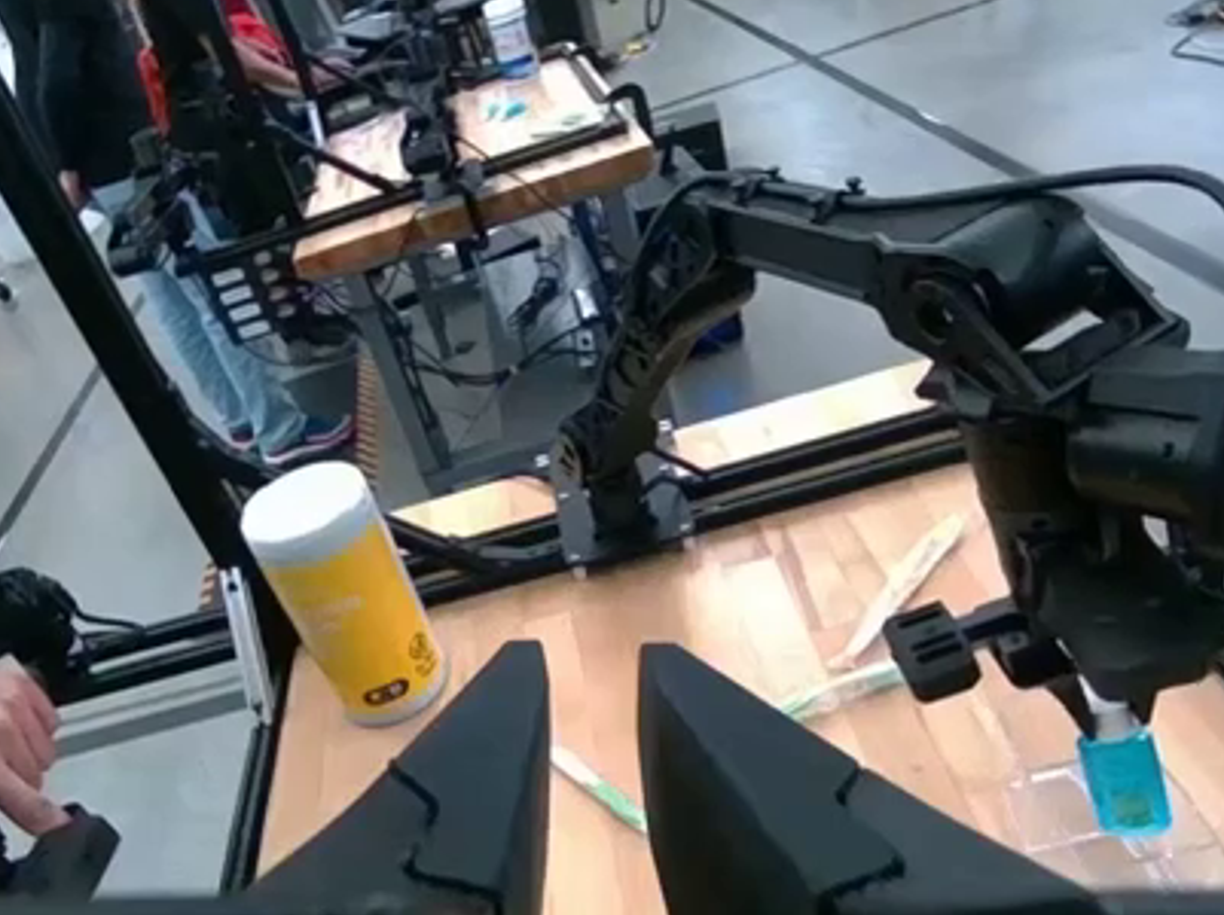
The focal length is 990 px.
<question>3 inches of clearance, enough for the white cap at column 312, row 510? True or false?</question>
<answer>false</answer>
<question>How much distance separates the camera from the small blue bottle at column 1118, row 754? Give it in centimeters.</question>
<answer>roughly 51 centimeters</answer>
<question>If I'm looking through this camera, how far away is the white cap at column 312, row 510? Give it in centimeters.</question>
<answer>roughly 78 centimeters</answer>
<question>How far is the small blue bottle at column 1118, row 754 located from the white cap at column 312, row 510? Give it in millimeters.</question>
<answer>roughly 557 millimeters</answer>
